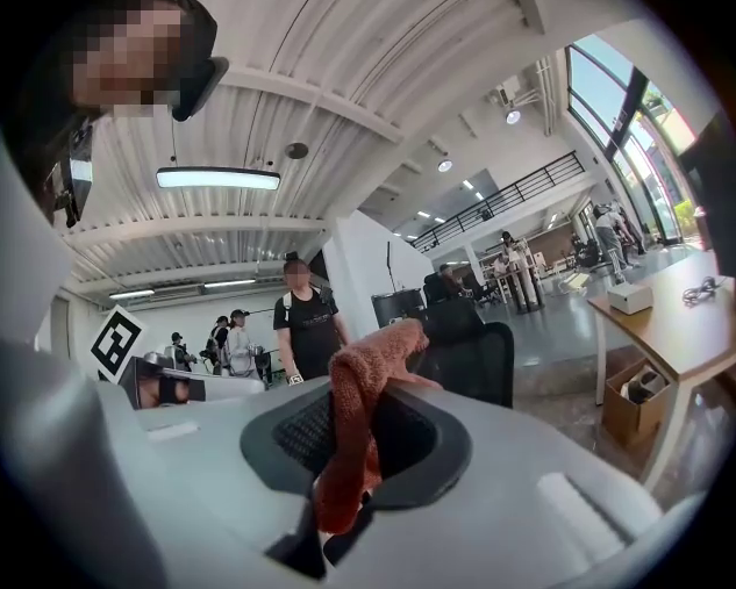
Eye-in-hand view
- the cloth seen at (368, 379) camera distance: 82 mm
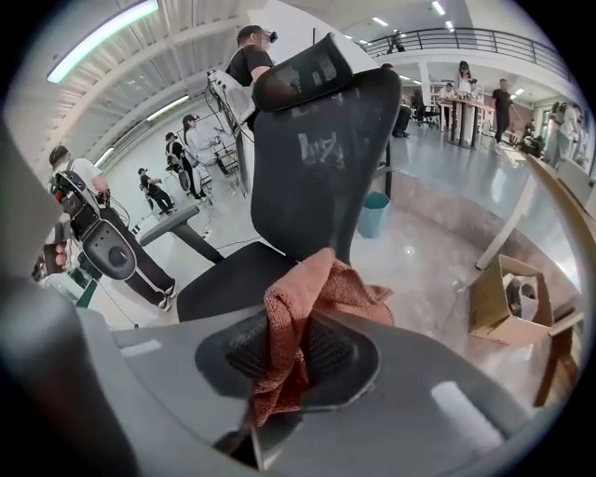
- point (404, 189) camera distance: 1041 mm
